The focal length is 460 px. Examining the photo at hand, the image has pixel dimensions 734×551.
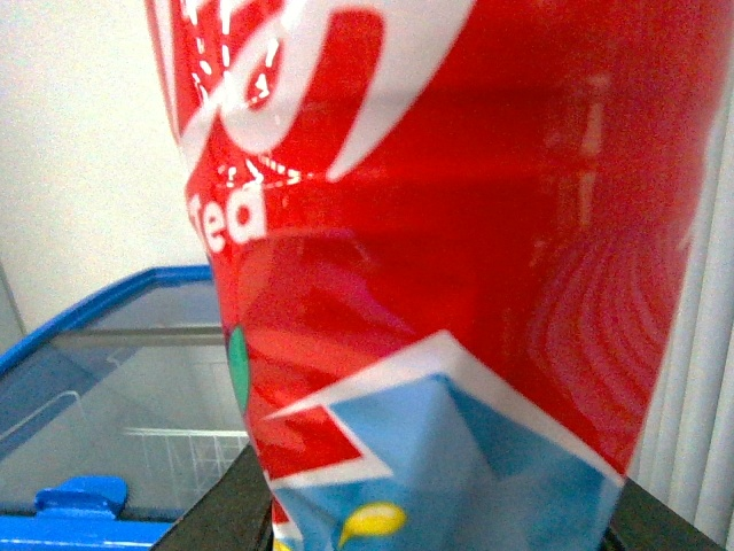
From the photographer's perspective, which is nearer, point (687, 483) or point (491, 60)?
point (491, 60)

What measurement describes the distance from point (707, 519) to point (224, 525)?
0.638 m

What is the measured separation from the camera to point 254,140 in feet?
0.188

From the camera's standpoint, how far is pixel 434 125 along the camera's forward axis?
0.177 ft

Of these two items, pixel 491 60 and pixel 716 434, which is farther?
pixel 716 434

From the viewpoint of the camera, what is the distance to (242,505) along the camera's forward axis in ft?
0.204

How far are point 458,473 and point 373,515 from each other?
13mm

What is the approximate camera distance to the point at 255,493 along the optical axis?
6.4 centimetres

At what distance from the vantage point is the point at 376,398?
59 mm

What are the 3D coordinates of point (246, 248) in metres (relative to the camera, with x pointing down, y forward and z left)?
(-0.004, 0.061, 0.016)

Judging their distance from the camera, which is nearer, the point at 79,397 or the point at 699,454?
the point at 699,454

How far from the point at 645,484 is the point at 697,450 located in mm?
160

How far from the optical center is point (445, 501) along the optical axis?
0.060 meters

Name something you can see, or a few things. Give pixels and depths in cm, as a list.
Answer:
- drink (459, 230): 5.6 cm

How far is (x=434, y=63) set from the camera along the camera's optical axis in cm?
5.2

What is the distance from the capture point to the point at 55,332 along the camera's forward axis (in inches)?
29.40

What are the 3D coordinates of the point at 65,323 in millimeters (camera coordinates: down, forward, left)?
(72, 771, 513)

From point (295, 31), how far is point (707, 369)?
1.811 feet
